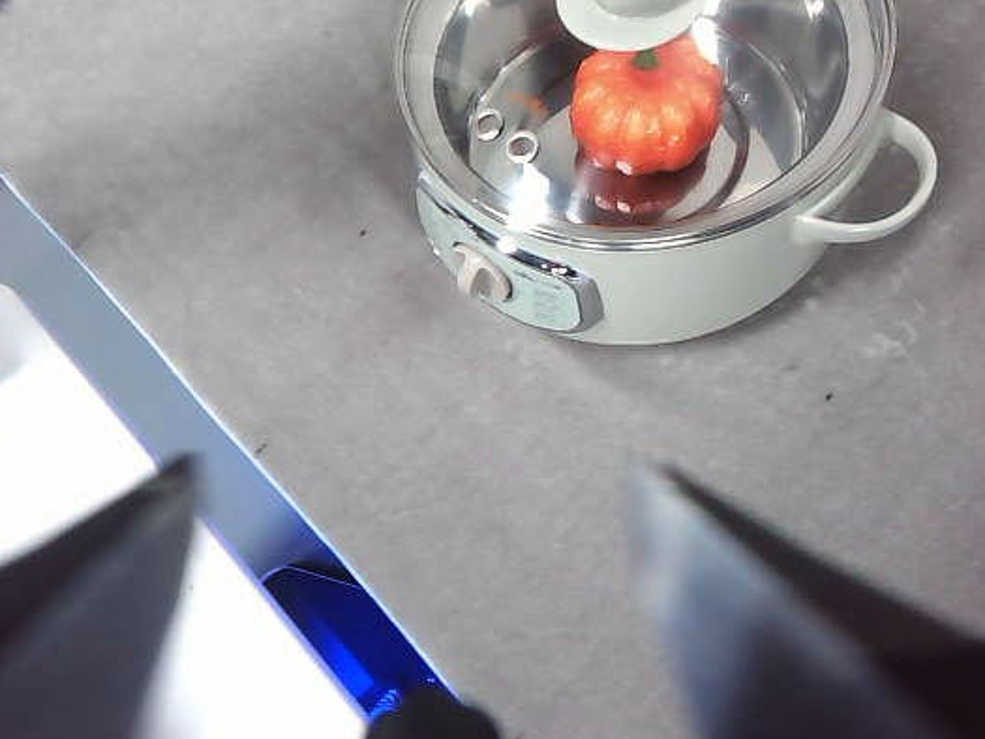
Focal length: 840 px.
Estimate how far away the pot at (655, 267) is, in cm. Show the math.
Actual size ≈ 23.4 cm
Edge pixels: (415, 166), (895, 28)
Size in the image = sqrt((895 - 415)^2 + (166 - 28)^2) = 499 px
Depth = focal length * actual size / size in the image = 840 * 23.4 / 499 = 39.4 cm
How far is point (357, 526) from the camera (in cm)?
48.9
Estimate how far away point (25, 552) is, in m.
0.093
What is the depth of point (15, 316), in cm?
59.8
